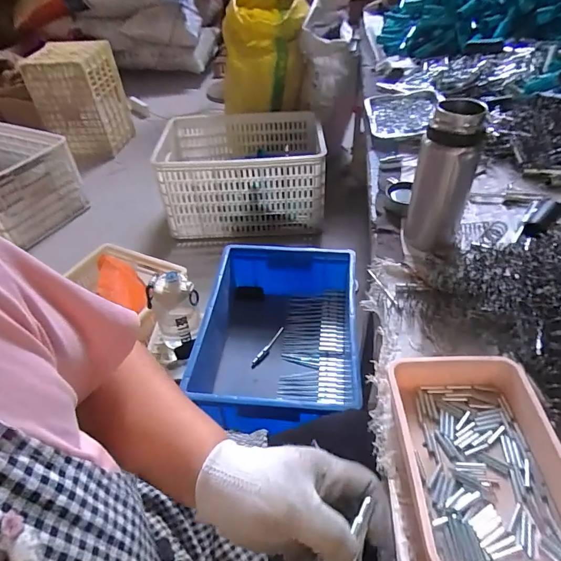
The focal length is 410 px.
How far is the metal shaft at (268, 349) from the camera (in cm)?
89.4
